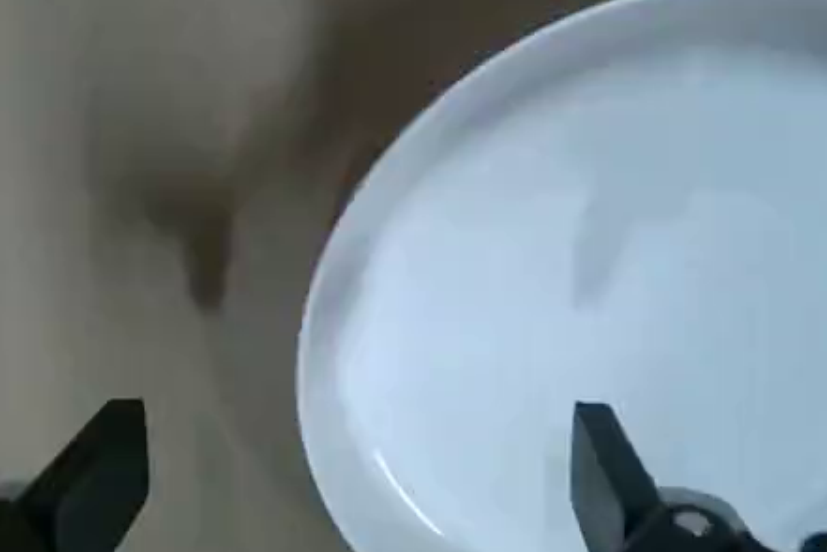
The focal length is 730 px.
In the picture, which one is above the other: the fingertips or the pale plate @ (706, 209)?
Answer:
In the picture, the pale plate @ (706, 209) is above the fingertips.
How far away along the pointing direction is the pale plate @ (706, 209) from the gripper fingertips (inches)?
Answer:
1.1 inches along the approach axis.
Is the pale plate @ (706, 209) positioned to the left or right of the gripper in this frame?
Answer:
I'm going with right.
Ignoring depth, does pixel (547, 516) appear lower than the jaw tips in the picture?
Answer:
Yes.
